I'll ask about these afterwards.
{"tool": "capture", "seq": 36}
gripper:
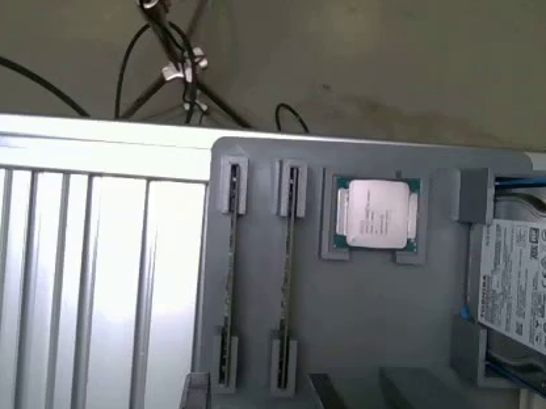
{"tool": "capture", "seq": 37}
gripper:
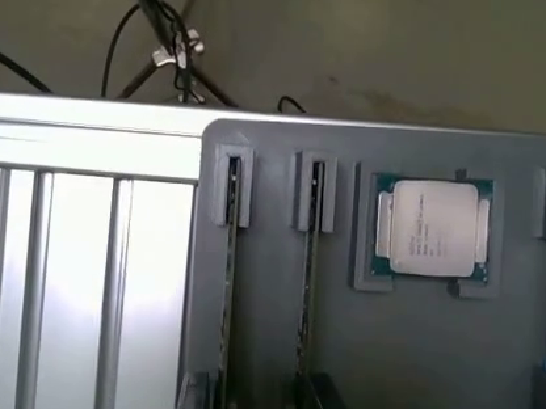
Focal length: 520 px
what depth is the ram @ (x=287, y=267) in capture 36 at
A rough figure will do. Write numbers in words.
thirty-three centimetres
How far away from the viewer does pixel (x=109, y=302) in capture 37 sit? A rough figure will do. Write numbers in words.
twenty-five centimetres
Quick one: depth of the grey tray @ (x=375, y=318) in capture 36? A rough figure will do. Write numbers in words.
thirty-four centimetres
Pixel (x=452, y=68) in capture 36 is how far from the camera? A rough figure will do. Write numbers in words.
one hundred twenty-six centimetres
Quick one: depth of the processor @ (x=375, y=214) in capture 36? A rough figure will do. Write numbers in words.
thirty-three centimetres
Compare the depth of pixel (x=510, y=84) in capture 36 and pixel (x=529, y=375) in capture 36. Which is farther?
pixel (x=510, y=84) in capture 36
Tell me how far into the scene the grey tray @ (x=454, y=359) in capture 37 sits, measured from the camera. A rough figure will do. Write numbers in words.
twenty-five centimetres
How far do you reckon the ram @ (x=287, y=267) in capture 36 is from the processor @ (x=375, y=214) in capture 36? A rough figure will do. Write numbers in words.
six centimetres
